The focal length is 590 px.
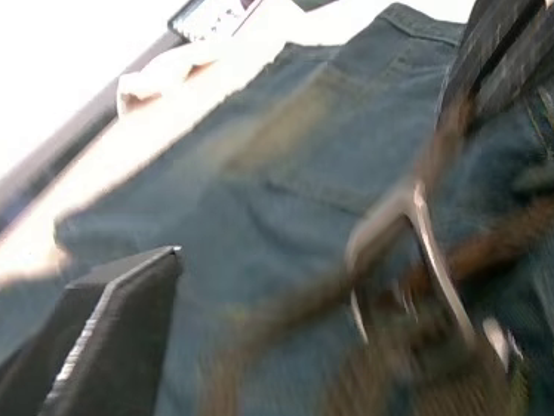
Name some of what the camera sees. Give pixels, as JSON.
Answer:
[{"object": "belt", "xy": [458, 261]}, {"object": "buckle", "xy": [416, 264]}]

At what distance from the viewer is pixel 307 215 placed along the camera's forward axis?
1.011ft

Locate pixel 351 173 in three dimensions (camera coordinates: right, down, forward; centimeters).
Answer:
(4.1, -1.9, 31.9)

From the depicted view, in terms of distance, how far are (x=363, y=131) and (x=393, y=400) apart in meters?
0.200

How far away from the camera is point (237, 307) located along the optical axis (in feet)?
0.901

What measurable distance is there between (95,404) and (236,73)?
1.928 ft

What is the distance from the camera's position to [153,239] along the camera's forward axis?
353mm

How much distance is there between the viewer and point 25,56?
2.786 feet

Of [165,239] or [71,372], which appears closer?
[71,372]

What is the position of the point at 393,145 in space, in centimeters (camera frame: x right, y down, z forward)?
(6.5, -3.5, 32.3)

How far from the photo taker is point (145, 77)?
74.7cm

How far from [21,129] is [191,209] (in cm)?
54.6

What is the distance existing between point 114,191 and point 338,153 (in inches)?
8.97

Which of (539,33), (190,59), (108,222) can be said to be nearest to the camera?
(539,33)

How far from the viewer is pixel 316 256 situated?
273 mm

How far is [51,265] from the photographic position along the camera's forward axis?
18.09 inches

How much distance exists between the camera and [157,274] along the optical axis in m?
0.092

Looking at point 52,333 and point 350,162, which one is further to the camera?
point 350,162
